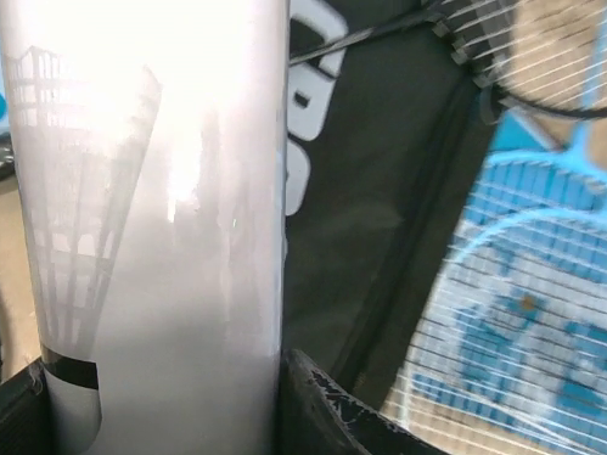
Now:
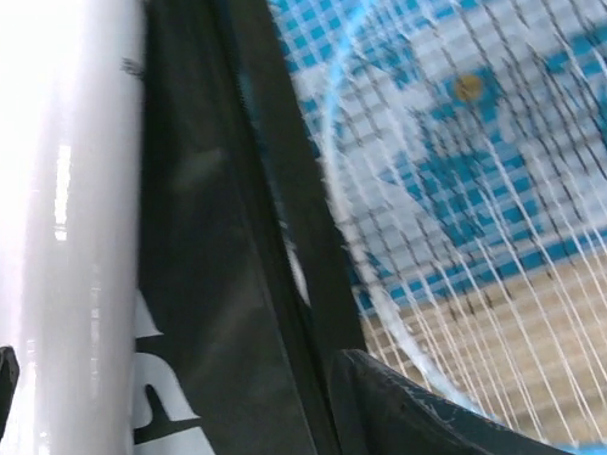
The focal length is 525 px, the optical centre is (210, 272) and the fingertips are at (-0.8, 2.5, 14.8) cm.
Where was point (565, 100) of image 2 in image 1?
[560, 349]
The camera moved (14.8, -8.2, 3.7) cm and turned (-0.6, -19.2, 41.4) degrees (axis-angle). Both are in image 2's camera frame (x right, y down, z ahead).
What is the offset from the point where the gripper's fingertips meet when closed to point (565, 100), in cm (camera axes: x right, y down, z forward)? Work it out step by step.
In image 1: (560, 349)
Lens distortion: small
With the camera's turn undone = (560, 349) rotated by (0.6, 19.2, -41.4) degrees = (829, -49)
Shift in x = 829 - 565 = 264 px
Pixels from centre = 829 - 210 = 619 px
Depth = (focal length * move right - pixels from centre * move ahead) / shift = (525 * 14.8 - 619 * 3.7) / 264 = (7770 - 2290.3) / 264 = 5479.7 / 264 = 20.8 cm
Right of the camera: about 14.2 cm
Down from the camera: about -6.9 cm
From the fingertips = (right, down, depth) - fingertips = (14.2, -6.9, 20.8) - (-0.8, 2.5, 14.8) = (15.0, -9.4, 6.0) cm
Between the fingers? no
